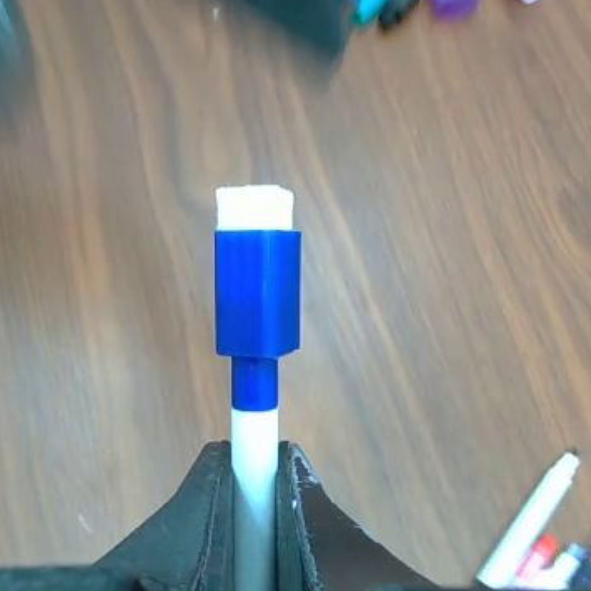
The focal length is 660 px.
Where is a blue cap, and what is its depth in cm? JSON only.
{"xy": [258, 262], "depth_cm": 11.3}
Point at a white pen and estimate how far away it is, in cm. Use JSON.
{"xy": [500, 570], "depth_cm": 30.3}
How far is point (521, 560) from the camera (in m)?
0.30
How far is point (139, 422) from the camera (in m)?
0.33
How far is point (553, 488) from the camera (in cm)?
31.4
